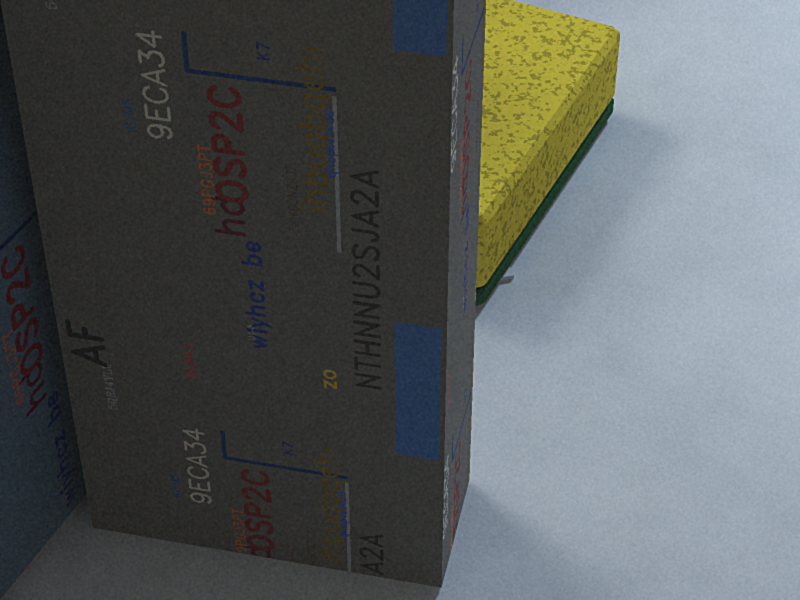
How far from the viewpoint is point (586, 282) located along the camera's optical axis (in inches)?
21.30

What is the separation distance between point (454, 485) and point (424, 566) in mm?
21

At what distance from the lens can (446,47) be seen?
347 millimetres

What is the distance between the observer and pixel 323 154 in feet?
1.218

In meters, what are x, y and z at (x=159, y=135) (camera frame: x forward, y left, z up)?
(0.377, 0.050, 0.034)

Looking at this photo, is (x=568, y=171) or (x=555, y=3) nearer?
(x=568, y=171)

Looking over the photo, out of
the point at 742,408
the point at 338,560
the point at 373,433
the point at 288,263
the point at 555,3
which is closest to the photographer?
the point at 288,263

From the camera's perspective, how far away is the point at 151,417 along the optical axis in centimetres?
43.7

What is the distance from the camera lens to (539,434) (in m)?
0.495

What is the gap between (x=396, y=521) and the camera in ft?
1.451

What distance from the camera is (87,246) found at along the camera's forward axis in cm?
40.3

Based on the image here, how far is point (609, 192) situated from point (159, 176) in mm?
221

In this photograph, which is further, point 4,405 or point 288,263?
point 4,405

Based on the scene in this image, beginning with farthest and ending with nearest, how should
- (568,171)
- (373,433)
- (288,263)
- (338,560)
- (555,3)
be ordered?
1. (555,3)
2. (568,171)
3. (338,560)
4. (373,433)
5. (288,263)

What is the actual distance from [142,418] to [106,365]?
0.058ft

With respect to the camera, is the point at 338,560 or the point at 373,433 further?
the point at 338,560

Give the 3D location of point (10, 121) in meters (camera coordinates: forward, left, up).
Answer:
(0.392, 0.083, 0.038)

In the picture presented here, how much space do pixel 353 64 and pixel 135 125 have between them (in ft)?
0.169

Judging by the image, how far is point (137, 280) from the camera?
407 mm

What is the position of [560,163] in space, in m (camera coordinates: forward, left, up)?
(0.561, -0.049, 0.042)

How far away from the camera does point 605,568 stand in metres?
0.461

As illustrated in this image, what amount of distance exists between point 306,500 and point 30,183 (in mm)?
102

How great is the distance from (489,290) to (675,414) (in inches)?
2.66
